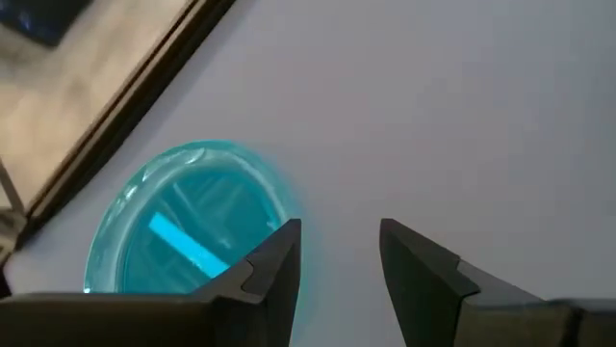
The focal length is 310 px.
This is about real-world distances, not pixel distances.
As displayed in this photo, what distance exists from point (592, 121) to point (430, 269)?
0.136 metres

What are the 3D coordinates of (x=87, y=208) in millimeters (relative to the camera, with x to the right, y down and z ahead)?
(-183, 26, 252)

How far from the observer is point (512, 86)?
16.0 centimetres

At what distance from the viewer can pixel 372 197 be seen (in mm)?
171

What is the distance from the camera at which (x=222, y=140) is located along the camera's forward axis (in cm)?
21.9

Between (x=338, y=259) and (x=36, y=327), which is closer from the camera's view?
(x=36, y=327)

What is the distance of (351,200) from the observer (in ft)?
0.575

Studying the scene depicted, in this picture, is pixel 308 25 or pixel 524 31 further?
pixel 308 25

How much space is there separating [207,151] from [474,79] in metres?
0.173

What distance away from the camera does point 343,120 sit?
0.190 m

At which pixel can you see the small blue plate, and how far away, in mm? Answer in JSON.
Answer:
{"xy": [188, 231], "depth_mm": 207}

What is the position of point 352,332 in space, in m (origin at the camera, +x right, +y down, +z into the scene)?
(0.021, 0.078, 0.157)

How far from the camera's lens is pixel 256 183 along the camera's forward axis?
0.198 m

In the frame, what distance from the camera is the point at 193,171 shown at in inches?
8.55

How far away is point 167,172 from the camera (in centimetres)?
22.4

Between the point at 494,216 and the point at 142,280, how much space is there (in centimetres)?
21.7

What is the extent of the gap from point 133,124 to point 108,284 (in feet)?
0.411

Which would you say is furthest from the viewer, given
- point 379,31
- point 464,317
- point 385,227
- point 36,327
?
point 379,31
